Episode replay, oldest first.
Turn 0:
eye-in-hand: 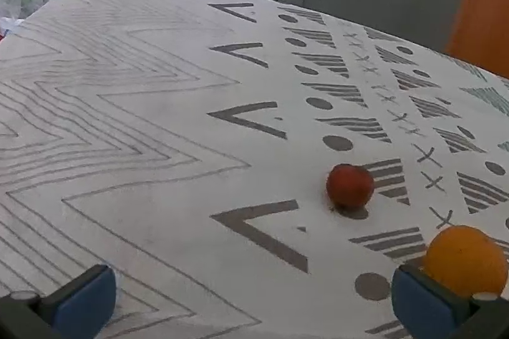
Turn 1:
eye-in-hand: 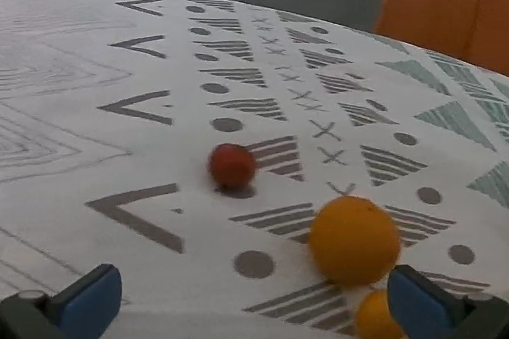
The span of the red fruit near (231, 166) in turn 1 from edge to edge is 1.0 in.
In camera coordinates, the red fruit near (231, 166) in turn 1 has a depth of 8.8 in.
